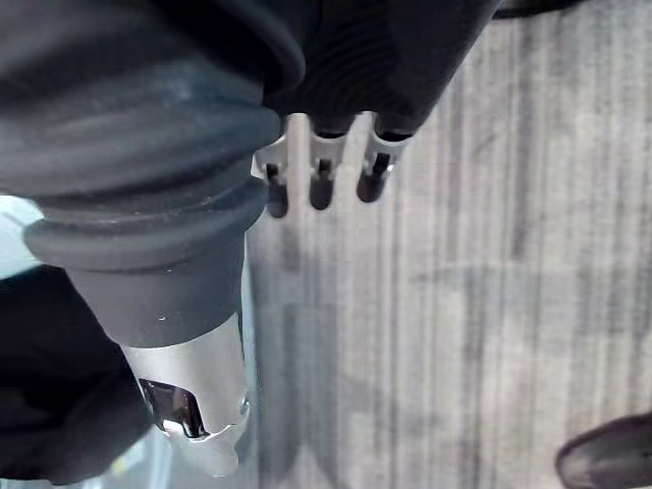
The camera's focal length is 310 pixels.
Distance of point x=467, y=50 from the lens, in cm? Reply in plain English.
Seen from the camera, point x=467, y=50 lies at a depth of 6.4 centimeters.
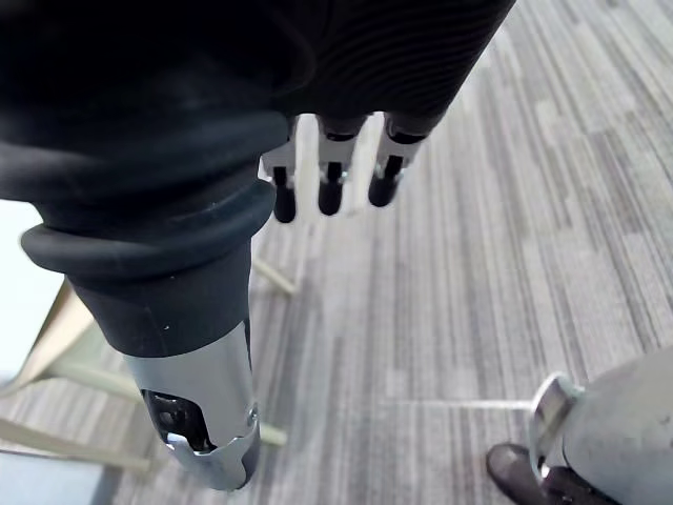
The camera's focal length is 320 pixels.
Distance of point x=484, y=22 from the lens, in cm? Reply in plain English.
Seen from the camera, point x=484, y=22 lies at a depth of 6.2 centimeters.
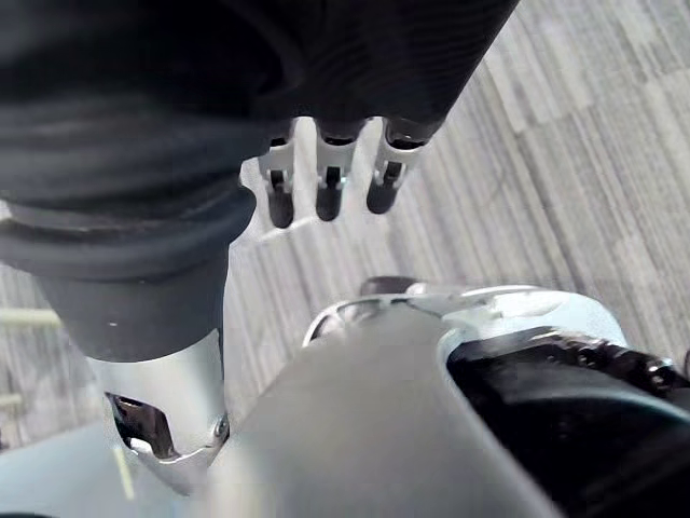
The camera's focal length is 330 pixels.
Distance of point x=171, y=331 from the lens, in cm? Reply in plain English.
Seen from the camera, point x=171, y=331 lies at a depth of 6.2 centimeters.
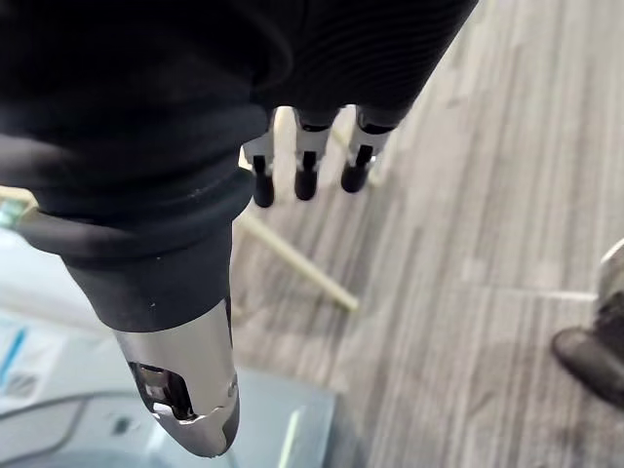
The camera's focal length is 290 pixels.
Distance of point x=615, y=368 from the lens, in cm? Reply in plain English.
Seen from the camera, point x=615, y=368 lies at a depth of 37.4 centimeters.
